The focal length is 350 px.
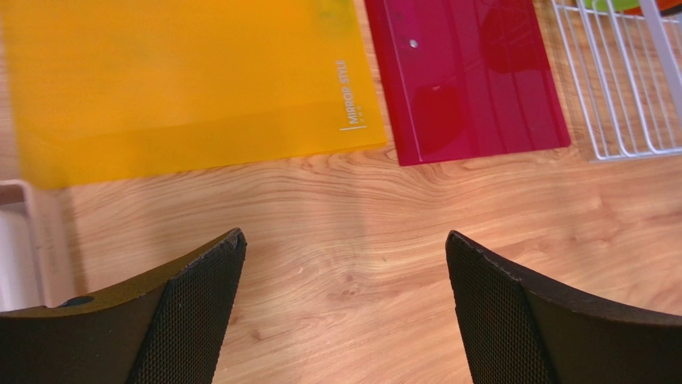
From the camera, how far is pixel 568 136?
0.407 metres

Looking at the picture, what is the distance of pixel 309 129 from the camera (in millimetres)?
260

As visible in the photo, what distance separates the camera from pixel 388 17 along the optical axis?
0.312m

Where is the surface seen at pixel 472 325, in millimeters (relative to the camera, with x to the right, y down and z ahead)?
(43, 44, 116)

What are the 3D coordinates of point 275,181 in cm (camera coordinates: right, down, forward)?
(-5.2, -1.0, 25.7)

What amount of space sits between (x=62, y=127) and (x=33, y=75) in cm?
3.5

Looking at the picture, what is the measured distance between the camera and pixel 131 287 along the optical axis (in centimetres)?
8.5

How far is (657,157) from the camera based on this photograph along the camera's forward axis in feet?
1.582

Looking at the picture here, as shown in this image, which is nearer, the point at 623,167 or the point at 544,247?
the point at 544,247

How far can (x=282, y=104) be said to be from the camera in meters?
0.256

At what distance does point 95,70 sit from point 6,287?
143 mm

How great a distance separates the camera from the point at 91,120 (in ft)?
0.700

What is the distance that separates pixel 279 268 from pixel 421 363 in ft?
0.463

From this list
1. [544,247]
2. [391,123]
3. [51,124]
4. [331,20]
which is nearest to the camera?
[51,124]

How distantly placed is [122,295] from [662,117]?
0.688 metres

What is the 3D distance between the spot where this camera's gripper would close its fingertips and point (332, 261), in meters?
0.119

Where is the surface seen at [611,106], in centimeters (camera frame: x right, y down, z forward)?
(36.3, -12.0, 46.6)

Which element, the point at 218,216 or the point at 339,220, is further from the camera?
the point at 339,220

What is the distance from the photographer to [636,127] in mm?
475

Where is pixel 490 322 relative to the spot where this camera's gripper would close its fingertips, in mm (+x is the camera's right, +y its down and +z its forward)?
(44, 19, -47)

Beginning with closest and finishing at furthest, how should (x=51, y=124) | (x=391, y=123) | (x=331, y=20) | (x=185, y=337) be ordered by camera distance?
(x=185, y=337) < (x=51, y=124) < (x=331, y=20) < (x=391, y=123)

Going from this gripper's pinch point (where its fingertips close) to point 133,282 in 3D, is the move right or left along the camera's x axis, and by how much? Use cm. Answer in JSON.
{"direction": "left", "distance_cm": 5.5}

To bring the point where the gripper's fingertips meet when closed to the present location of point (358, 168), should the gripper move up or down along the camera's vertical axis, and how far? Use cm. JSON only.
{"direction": "up", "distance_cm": 4.1}

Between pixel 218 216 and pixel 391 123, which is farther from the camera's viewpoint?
pixel 391 123

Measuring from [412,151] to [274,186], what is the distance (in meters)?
0.122

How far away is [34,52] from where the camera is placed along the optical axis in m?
0.208

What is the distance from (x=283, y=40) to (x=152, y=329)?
0.780 feet
